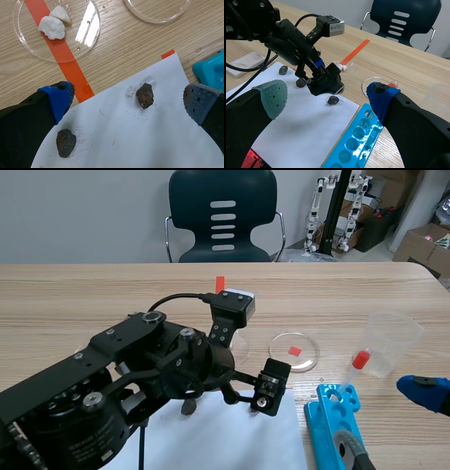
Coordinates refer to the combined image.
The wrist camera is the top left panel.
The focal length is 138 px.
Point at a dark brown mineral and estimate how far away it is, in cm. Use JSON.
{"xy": [144, 95], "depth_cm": 15.5}
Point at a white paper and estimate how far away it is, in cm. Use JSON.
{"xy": [140, 140], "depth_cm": 17.1}
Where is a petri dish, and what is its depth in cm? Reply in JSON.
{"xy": [84, 38], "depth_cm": 16.1}
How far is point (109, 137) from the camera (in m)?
0.166
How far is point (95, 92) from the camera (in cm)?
16.4
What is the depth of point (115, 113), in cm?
16.7
